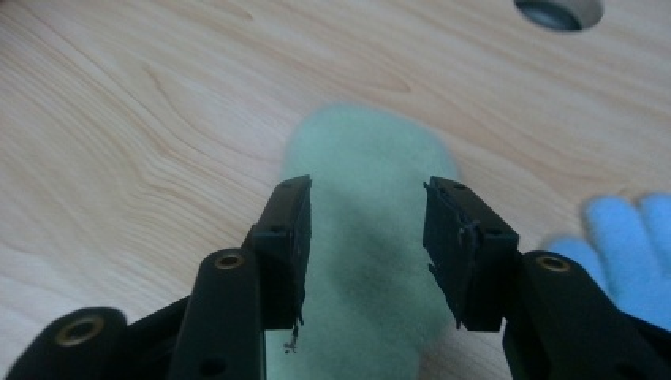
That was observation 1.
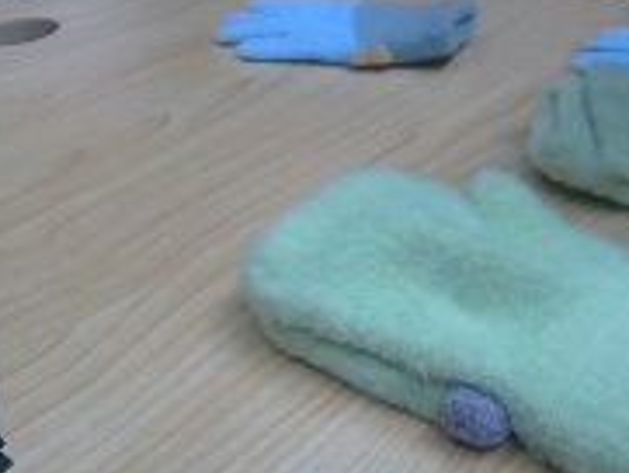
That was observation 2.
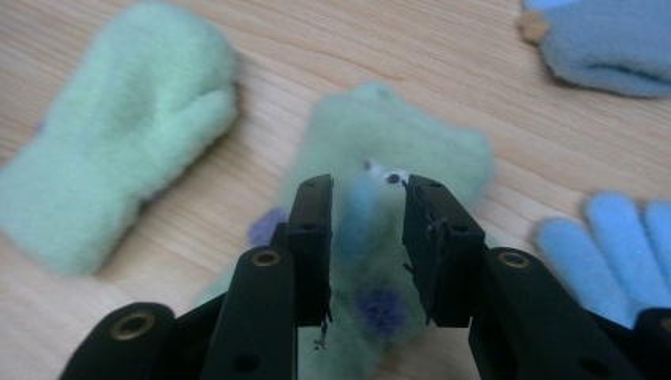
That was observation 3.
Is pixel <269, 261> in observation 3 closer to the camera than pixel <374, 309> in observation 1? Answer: yes
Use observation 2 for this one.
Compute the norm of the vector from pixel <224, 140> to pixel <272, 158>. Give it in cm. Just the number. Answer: 2.7
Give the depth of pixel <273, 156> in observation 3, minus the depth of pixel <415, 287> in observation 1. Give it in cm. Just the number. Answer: 4.7
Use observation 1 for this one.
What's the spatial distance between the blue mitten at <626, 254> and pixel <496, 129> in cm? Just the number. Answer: 7.1
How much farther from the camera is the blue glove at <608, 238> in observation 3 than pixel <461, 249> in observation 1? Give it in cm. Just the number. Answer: 5.1
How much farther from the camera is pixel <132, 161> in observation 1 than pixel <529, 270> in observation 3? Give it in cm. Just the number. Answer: 9.1
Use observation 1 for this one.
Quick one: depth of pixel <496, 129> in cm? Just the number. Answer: 16.2
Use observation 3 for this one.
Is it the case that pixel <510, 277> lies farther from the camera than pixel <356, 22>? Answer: no
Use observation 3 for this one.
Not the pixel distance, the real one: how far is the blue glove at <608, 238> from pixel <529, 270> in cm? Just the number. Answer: 8.6
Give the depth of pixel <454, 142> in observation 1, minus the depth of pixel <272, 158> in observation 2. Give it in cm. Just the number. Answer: -12.9
